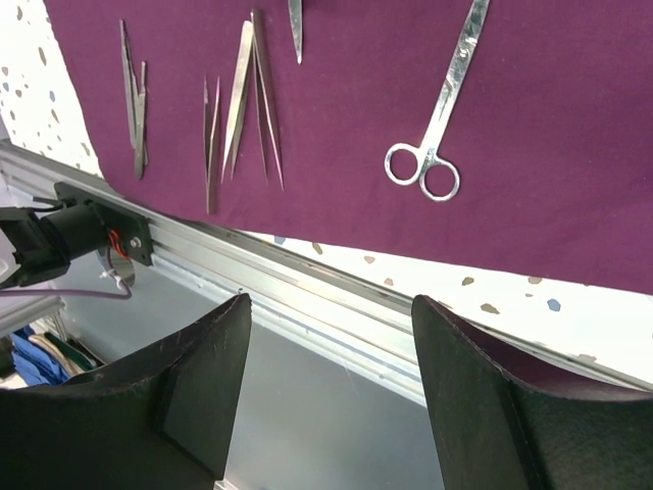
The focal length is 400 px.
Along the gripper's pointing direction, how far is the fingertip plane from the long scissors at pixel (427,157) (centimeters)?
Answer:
13.1 centimeters along the approach axis.
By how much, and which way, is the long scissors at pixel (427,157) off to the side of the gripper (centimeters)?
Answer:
6.1 centimeters right, more or less.
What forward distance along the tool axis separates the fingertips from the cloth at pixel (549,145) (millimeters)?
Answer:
103 millimeters ahead.
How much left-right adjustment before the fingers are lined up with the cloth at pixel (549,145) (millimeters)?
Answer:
About 119 millimeters right.
